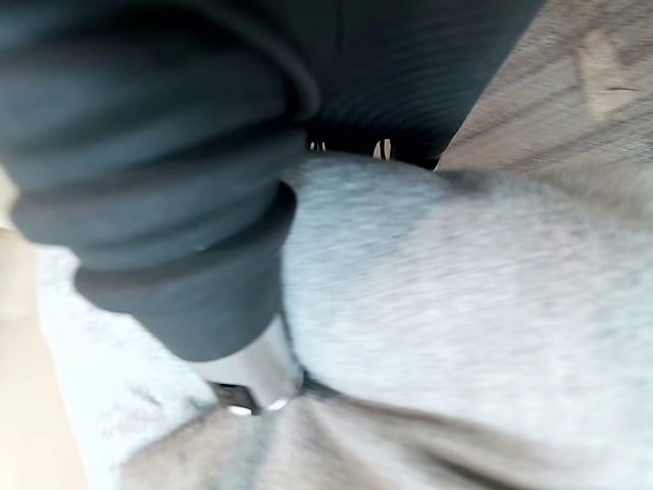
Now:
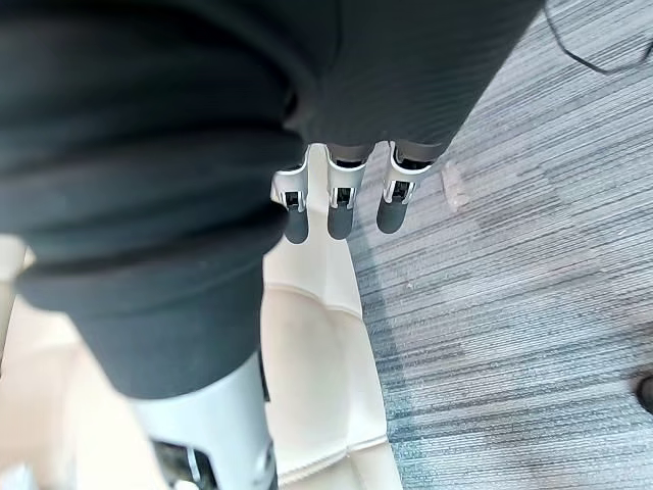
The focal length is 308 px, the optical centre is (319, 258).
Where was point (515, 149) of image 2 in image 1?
out of view
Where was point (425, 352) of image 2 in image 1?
hidden
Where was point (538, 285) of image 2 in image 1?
out of view
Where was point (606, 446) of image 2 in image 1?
out of view
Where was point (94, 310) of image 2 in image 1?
on the gripper
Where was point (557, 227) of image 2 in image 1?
out of view
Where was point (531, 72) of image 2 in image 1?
out of view
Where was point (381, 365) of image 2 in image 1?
hidden
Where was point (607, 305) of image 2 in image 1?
out of view
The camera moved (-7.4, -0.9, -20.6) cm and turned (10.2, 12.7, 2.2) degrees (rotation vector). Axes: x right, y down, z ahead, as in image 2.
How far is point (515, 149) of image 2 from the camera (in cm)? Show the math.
In image 1: out of view, so can't triangulate
Depth by eye ~ 59.9 cm
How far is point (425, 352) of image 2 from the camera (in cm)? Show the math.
In image 1: hidden, so can't triangulate
Depth by eye ~ 57.7 cm
